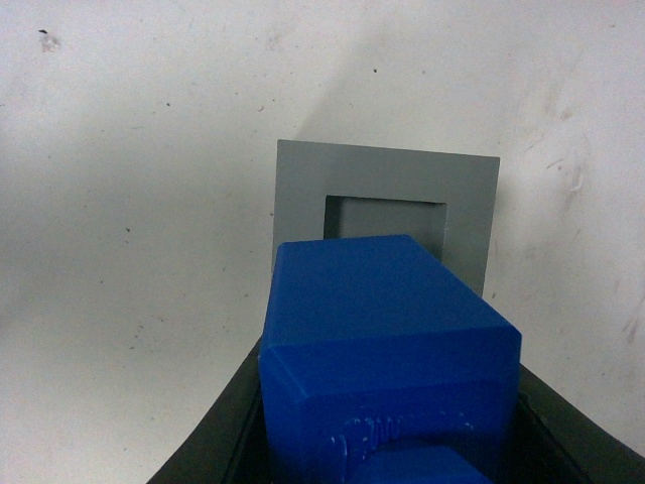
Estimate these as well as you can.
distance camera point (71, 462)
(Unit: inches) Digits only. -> 9.6
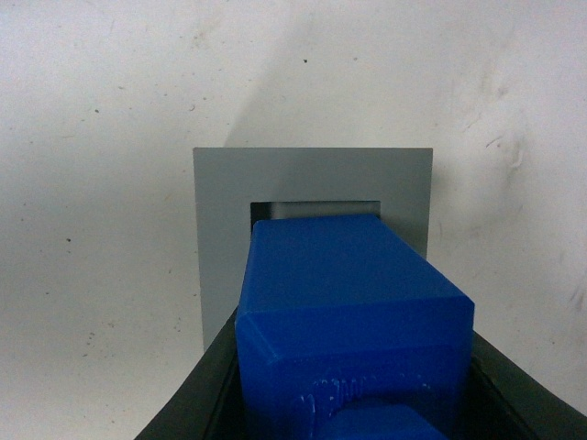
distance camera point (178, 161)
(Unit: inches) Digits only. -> 8.0
